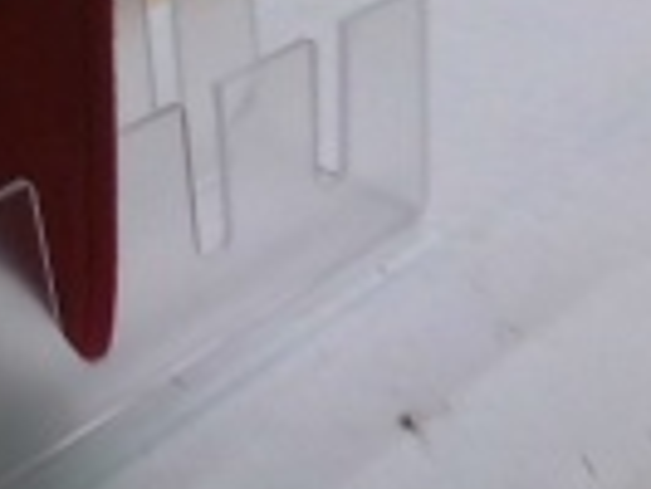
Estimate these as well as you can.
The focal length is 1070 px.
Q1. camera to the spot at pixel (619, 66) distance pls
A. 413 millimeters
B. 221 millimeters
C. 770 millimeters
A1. A

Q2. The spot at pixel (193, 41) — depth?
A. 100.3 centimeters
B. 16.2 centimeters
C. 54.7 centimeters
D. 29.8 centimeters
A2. D

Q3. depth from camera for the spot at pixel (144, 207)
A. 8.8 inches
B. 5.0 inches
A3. A

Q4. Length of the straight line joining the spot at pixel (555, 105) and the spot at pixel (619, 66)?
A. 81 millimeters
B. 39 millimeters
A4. B

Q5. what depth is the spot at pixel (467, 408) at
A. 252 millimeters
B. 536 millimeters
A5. A

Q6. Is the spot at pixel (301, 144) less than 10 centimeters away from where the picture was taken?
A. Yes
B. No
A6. B

